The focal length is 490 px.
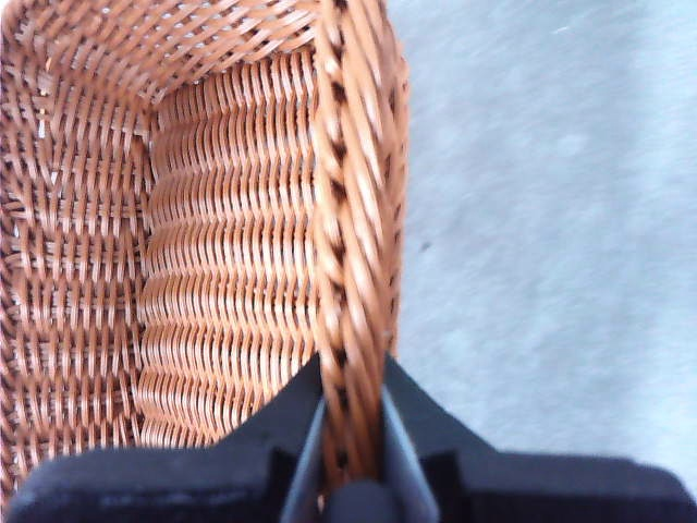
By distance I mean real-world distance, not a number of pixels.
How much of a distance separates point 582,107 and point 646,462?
0.534 feet

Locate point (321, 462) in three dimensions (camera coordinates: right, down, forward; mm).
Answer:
(-7, 40, 97)

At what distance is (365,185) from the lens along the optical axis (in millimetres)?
94

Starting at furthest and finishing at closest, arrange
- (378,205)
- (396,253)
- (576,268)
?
(576,268), (396,253), (378,205)

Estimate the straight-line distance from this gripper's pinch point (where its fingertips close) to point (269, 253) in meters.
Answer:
0.07

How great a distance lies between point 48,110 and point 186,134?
0.188 ft

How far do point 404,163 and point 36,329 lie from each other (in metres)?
0.17

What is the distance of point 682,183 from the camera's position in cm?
21.7

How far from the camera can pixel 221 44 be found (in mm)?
203

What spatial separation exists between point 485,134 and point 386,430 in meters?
0.19

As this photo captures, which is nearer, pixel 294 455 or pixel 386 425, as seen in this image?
pixel 294 455

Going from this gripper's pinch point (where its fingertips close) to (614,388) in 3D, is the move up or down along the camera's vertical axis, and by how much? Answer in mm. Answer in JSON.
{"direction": "down", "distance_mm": 31}

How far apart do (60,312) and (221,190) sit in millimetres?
87

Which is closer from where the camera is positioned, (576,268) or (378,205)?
(378,205)

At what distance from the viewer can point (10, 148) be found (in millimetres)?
206

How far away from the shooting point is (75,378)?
0.22 meters

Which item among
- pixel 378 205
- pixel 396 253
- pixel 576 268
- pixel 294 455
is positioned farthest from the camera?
pixel 576 268

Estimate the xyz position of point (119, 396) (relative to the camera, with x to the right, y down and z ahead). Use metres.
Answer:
(-0.111, 0.063, 0.229)

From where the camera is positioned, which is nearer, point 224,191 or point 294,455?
point 294,455

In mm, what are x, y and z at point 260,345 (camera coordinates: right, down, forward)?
(-36, 33, 186)

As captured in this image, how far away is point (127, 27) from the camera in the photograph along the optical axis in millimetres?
200

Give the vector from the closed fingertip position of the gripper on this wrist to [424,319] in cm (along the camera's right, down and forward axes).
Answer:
(3.5, 0.5, 12.1)

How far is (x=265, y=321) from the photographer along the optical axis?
0.19 metres

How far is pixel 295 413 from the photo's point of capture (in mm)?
91

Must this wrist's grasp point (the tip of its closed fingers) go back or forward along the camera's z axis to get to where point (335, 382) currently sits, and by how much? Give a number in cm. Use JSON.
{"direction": "back", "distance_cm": 3.2}

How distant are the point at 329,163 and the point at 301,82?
11.2cm

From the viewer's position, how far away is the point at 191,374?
0.689 feet
